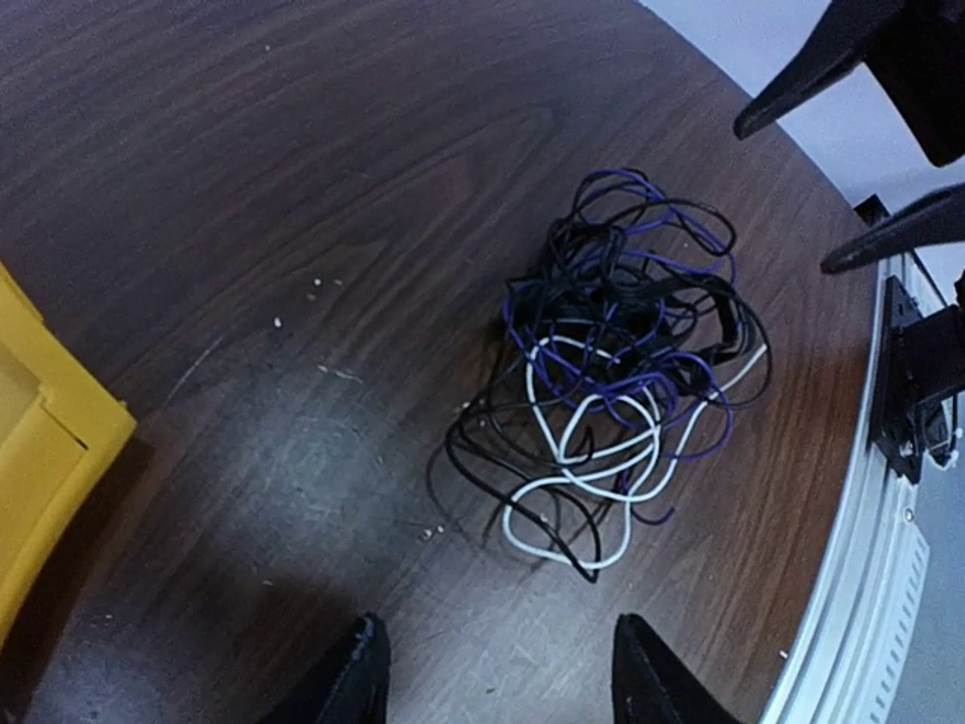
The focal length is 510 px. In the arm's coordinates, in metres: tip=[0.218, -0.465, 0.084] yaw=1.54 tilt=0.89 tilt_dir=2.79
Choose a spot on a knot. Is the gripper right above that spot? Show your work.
Knot: pixel (618, 370)
Where the gripper would land: (423, 617)
Gap right in the picture ≈ 0.065 m
Gap up in the picture ≈ 0.088 m
Picture right, in the arm's axes = (cos(yaw), sin(yaw)) = (cos(1.54), sin(1.54)) = (0.031, 1.000)
Picture up, in the arm's axes = (-sin(yaw), cos(yaw)) = (-1.000, 0.031)
Move = gap right × picture right + gap up × picture up = 0.065 × (0.031, 1.000) + 0.088 × (-1.000, 0.031) = (-0.086, 0.068) m
New position = tip + move = (0.218, -0.465) + (-0.086, 0.068) = (0.132, -0.397) m
Distance to move = √((-0.086)² + 0.068²) = 0.110 m
Lined up (within 0.02 m)? 0.110 ≥ 0.02, so no
